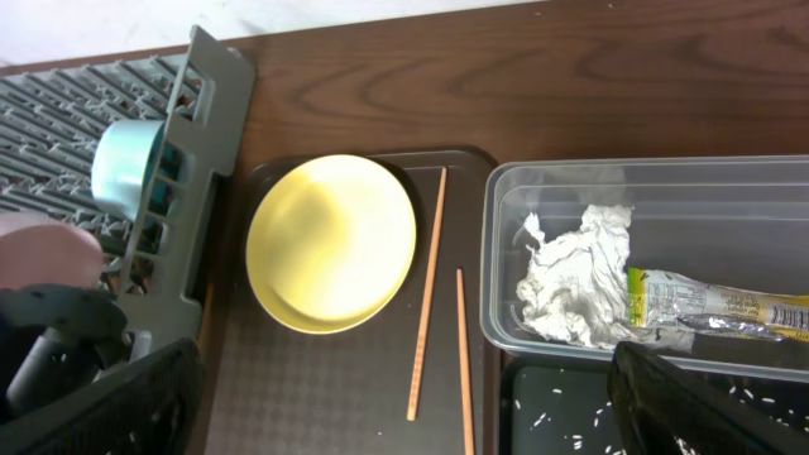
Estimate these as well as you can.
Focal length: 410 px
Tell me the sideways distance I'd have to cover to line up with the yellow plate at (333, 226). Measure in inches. Looks like 2.9in to the left.
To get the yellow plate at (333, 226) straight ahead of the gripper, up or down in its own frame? Go down.
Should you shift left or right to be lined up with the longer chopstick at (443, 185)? Right.
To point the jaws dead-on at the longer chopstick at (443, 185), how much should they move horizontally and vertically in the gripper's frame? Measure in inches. It's 1.6in to the right and 2.5in down.
